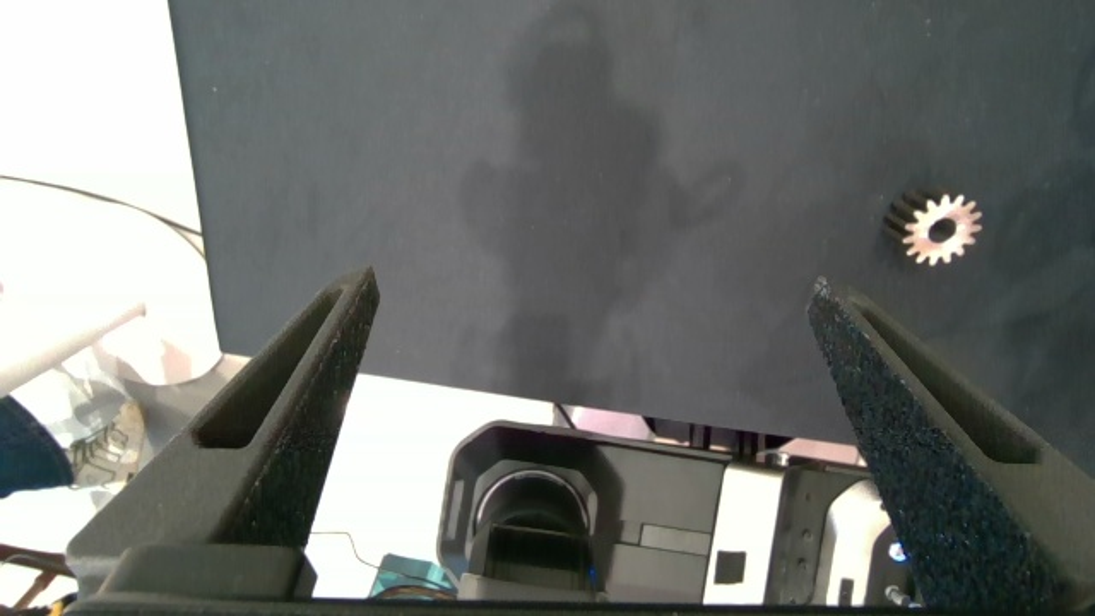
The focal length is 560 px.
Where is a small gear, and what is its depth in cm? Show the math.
Position in the image: (933, 225)
Edges: (931, 266), (935, 194)
Apparent size = √((935 − 931)² + (266 − 194)²) = 72 px
Actual size ≈ 4.2 cm
Depth = focal length × actual size / apparent size = 560 × 4.2 / 72 = 32.7 cm
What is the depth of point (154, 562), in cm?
6.0
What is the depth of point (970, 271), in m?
0.350
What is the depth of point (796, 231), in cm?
34.6
